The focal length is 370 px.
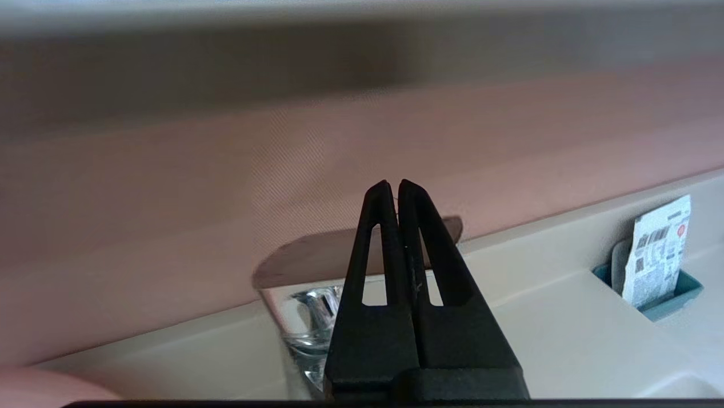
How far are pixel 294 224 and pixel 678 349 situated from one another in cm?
33.2

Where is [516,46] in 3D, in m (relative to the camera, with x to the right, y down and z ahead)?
(0.098, -0.100, 0.235)

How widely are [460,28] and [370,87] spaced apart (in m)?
0.06

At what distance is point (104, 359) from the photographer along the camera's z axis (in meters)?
0.22

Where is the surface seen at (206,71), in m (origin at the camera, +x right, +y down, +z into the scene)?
(-0.074, -0.063, 0.176)

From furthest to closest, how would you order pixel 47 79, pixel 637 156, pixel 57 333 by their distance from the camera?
pixel 637 156 → pixel 57 333 → pixel 47 79

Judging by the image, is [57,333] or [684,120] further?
[684,120]

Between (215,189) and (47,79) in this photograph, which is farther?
(215,189)

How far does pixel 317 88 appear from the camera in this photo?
200 mm

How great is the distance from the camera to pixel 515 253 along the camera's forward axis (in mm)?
318

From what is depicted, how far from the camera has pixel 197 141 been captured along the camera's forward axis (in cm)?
18.8

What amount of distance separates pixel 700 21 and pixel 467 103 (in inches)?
8.42

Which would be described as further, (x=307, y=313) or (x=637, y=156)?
(x=637, y=156)

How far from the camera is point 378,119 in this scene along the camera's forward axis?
22.2 cm

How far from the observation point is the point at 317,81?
0.651 ft

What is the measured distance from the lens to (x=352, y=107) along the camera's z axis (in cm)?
21.3

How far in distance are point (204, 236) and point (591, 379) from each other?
30.2cm

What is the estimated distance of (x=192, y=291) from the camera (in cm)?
22.9

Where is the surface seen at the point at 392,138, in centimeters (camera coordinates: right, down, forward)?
(1.9, -4.1, 23.3)

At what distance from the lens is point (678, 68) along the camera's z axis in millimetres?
304

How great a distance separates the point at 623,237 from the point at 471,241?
0.19 metres

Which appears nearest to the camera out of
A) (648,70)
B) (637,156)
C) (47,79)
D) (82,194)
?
(47,79)

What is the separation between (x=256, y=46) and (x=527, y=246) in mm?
267
